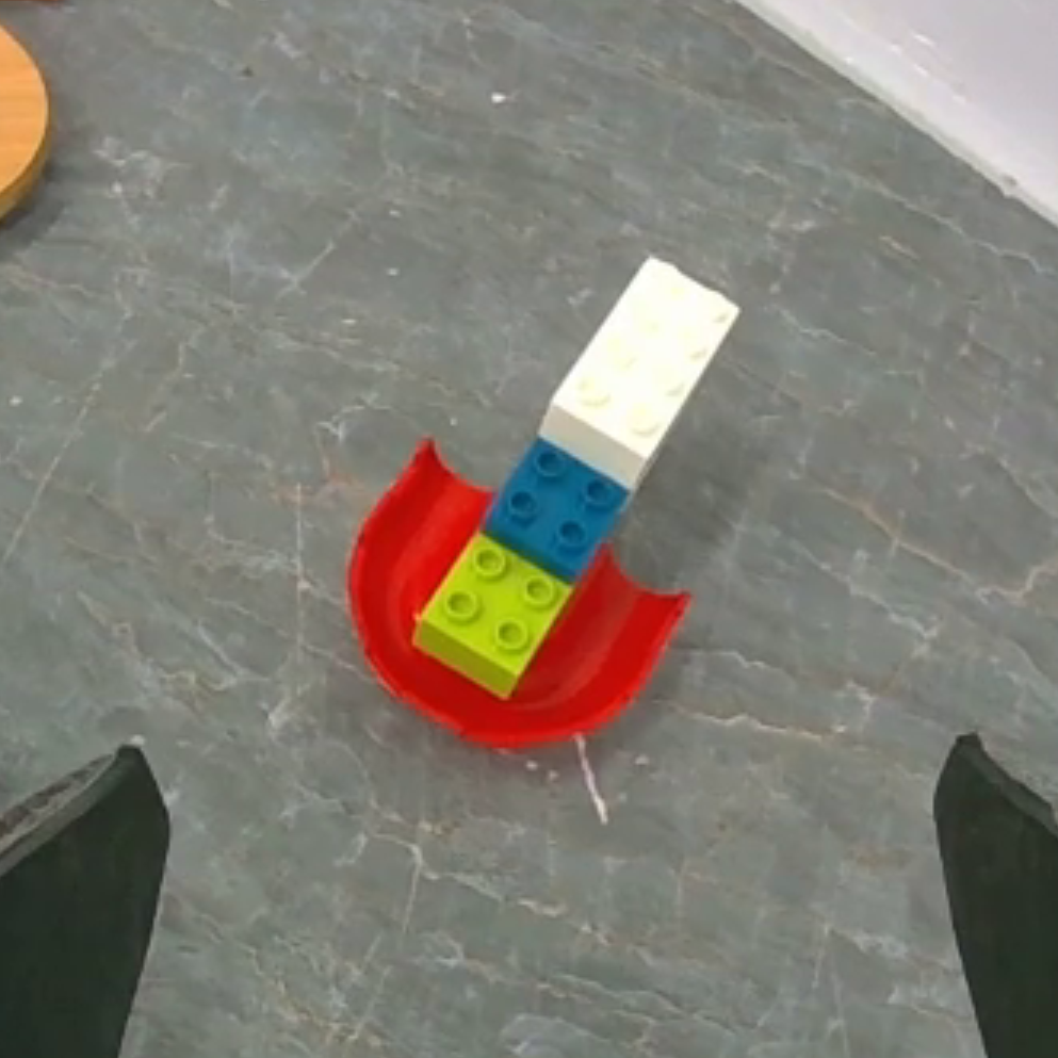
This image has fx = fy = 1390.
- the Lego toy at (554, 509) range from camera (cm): 39.2
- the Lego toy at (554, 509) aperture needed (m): 0.030
